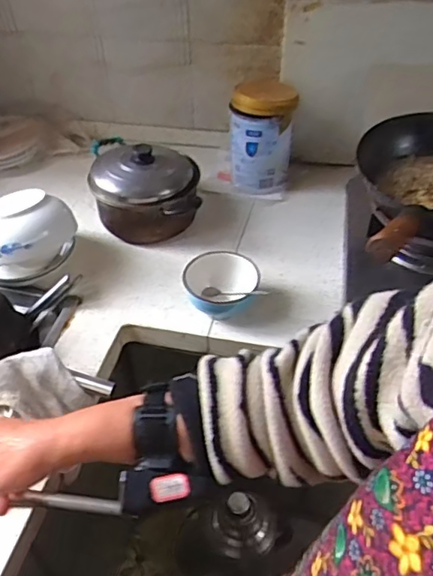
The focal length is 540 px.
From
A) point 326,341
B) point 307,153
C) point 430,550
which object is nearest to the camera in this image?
point 430,550

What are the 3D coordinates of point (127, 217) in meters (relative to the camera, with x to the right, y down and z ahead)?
(-0.164, -0.129, 1.003)

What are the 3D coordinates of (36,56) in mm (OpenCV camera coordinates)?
(-408, -521, 1242)

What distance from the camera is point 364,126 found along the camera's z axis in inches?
44.78

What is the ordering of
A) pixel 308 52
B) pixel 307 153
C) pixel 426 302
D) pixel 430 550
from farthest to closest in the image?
pixel 307 153 > pixel 308 52 > pixel 426 302 > pixel 430 550

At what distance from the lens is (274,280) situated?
3.208 feet

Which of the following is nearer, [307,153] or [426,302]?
[426,302]

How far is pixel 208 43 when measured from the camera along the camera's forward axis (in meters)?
1.153

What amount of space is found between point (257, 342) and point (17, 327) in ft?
1.335

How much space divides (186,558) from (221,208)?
2.399ft

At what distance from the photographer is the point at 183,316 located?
36.01 inches

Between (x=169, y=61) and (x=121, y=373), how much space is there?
2.221 feet

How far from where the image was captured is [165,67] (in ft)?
3.966

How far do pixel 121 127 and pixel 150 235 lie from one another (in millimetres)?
439

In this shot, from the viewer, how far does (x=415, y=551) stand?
247 millimetres

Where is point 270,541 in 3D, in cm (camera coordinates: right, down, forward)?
(11.3, 53.1, 111.2)

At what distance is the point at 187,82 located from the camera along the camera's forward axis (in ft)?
3.998

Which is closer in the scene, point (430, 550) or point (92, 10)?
point (430, 550)

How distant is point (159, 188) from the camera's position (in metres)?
1.011

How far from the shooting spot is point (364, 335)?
1.220ft

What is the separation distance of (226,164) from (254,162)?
4.83 inches

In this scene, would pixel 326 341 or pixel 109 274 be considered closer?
pixel 326 341

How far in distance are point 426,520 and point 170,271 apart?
0.790 m
